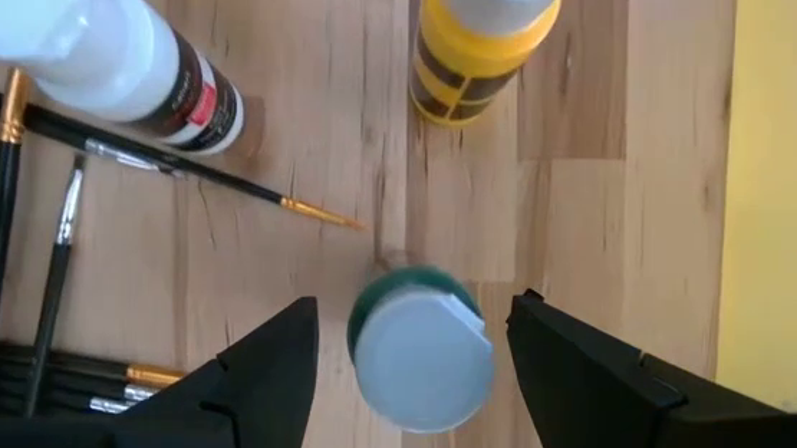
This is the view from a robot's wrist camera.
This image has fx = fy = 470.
[request] If a vertical line swept across the image from left to right, which would it hit last: the yellow-bodied bottle at (476, 52) or the thin brush at (197, 177)?
[reply] the yellow-bodied bottle
[request] Ranking the objects by how close they appear to the image's bottom edge, closest first, does the pale cap at (421, 361) rank above the white bottle at (111, 61)?
[reply] yes
[request] To drag a selection box from the center of the white bottle at (111, 61) to the center of the pale cap at (421, 361) in top-origin pixel coordinates, would the y displacement be positive or negative?
[reply] positive
[request] Were the white bottle at (111, 61) swapped with the yellow-bodied bottle at (476, 52), would the white bottle at (111, 61) move toward the right side of the frame?
[reply] yes
[request] Using pixel coordinates with the origin at the top-left corner, does the white bottle at (111, 61) have a larger x value than the pale cap at (421, 361)?
[reply] no
[request] If the thin brush at (197, 177) and the pale cap at (421, 361) got mixed up and traded places, where would the thin brush at (197, 177) sit relative to the pale cap at (421, 361) afterward, right or left?
[reply] right
